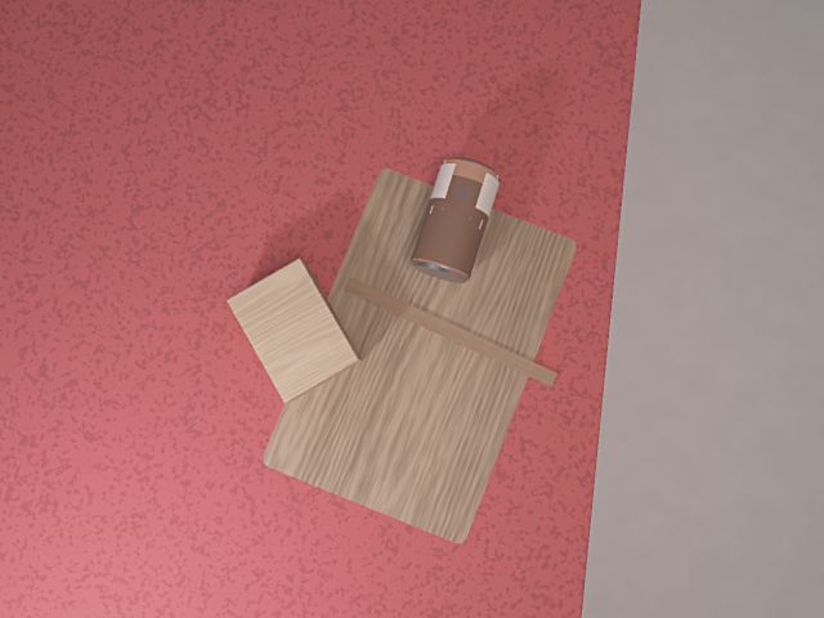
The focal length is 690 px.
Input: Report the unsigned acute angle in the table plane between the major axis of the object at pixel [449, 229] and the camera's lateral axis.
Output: Approx. 72°.
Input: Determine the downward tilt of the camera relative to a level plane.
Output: Approx. 85°.
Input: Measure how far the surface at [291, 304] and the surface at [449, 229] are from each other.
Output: Approx. 0.180 meters.
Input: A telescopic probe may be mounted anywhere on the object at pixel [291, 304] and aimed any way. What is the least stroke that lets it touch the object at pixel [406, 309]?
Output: Approx. 0.021 meters.
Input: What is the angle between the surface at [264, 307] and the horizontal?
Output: Approx. 0°.
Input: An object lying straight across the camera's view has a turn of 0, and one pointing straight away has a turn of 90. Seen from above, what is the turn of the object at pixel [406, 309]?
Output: Approx. 25°.
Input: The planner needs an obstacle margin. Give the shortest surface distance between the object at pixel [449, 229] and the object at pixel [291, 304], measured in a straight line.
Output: Approx. 0.098 meters.
